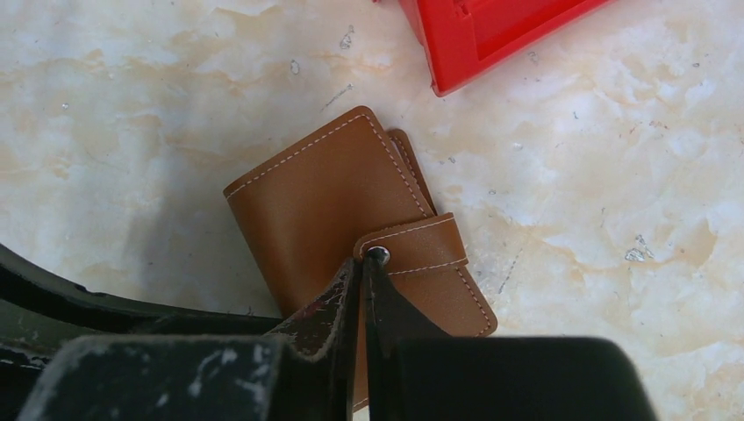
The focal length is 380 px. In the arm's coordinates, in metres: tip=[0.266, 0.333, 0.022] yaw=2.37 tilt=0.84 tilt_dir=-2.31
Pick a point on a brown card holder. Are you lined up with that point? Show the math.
Brown card holder: pixel (332, 201)
Spot straight below the gripper: (364, 258)
Offset right in the image ~ -0.012 m
Offset up in the image ~ 0.025 m
Image right, in the arm's axes = (cos(yaw), sin(yaw)) = (cos(2.37), sin(2.37)) = (-0.717, 0.697)
Image up, in the arm's axes = (-sin(yaw), cos(yaw)) = (-0.697, -0.717)
Move = offset right * image right + offset up * image up = -0.012 * (-0.717, 0.697) + 0.025 * (-0.697, -0.717) = (-0.009, -0.026) m
New position = tip + move = (0.266, 0.333) + (-0.009, -0.026) = (0.257, 0.307) m
Distance to move = sqrt((-0.009)**2 + (-0.026)**2) = 0.028 m
Lined up (within 0.02 m)? 0.028 >= 0.02, so no
